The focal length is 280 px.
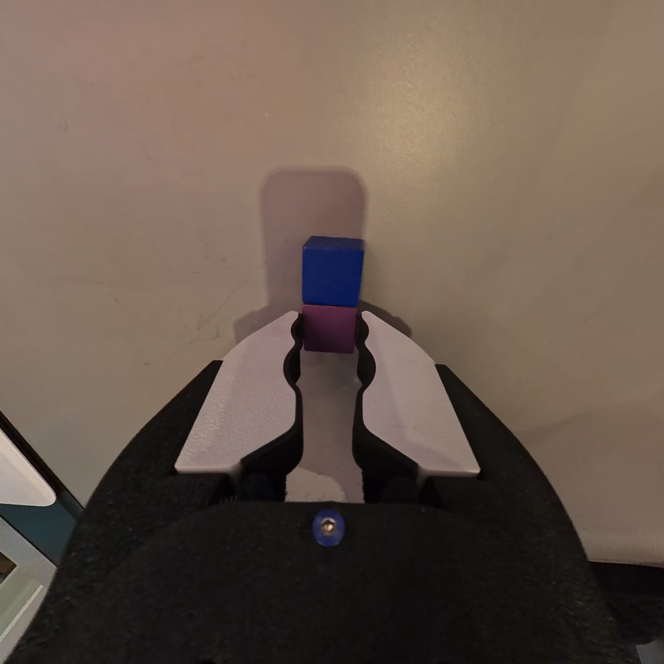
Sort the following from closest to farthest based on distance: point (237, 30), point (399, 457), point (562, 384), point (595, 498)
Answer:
1. point (399, 457)
2. point (237, 30)
3. point (562, 384)
4. point (595, 498)

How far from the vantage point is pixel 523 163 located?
0.373 ft

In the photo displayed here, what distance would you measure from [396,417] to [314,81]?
126 millimetres

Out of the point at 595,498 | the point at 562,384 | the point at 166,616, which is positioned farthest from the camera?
the point at 595,498

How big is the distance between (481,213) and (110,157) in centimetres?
16.9

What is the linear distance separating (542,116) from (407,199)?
55 millimetres

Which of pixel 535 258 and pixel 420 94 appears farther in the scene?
pixel 535 258

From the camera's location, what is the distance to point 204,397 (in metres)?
0.08

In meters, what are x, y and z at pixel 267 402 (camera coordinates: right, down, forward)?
(-0.018, 0.020, 0.079)

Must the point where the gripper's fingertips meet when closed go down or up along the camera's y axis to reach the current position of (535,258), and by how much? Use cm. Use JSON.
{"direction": "up", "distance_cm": 2.7}

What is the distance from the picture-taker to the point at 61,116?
4.71 inches

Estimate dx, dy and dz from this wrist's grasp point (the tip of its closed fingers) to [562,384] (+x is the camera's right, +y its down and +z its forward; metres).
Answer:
(0.135, 0.038, 0.017)

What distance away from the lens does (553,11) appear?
0.09 metres

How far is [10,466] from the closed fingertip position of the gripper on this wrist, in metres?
0.33

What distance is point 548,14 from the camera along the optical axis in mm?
93

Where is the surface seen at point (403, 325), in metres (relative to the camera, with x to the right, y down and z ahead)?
(0.040, -0.004, 0.153)

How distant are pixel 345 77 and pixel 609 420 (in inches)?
9.18

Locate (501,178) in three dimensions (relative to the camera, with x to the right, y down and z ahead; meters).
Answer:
(0.071, -0.064, 0.117)

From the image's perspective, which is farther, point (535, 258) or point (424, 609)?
point (535, 258)

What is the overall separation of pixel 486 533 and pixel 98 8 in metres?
0.20

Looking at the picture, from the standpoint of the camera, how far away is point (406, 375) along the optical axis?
90mm

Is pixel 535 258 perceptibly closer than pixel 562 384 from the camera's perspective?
Yes

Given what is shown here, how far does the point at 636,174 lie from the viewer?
0.11 metres

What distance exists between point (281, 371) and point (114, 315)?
0.14 metres

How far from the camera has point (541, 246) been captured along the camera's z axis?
0.13 metres

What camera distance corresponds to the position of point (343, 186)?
123 mm

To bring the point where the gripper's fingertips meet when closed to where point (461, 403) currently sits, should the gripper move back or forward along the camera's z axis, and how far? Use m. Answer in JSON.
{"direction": "back", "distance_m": 0.064}
